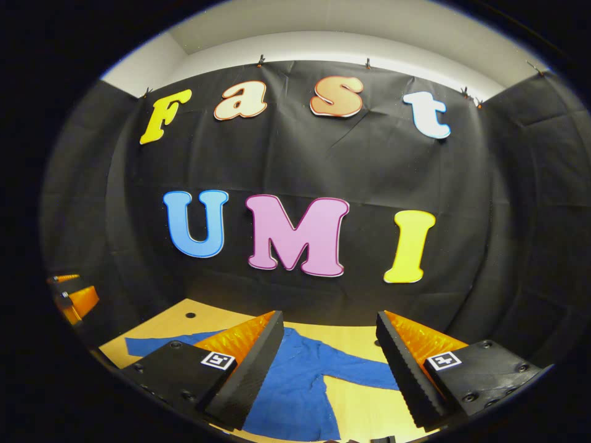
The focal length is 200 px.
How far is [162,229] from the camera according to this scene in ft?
2.623

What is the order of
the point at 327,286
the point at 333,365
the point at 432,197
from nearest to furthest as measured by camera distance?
the point at 333,365 < the point at 432,197 < the point at 327,286

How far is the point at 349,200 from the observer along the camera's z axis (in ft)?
2.156

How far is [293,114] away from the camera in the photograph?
25.60 inches

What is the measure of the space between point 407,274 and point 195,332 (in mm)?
933

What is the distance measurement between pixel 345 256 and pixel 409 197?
0.339 metres

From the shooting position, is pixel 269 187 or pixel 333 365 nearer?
pixel 333 365

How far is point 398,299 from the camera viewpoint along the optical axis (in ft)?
2.204

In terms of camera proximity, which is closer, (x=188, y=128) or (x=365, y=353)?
(x=365, y=353)

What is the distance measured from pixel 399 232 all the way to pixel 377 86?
0.688 meters

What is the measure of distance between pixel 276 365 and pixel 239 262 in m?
0.477

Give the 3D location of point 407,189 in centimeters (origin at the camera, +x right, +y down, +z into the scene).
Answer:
(39.4, -13.5, 61.1)

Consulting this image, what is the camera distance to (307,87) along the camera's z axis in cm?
62.7

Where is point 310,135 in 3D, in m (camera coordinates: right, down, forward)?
(0.046, -0.354, 0.651)

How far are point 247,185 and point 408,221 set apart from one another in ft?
2.027

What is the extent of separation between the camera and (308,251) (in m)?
0.709

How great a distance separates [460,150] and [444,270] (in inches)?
22.74

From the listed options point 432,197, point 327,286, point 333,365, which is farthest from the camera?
point 327,286

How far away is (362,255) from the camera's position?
0.672 m

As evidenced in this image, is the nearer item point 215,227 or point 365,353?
point 365,353

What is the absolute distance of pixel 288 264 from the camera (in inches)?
28.87

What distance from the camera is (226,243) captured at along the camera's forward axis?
0.773 metres

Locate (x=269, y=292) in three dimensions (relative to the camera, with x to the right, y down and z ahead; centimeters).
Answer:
(-11.5, 33.8, 77.9)
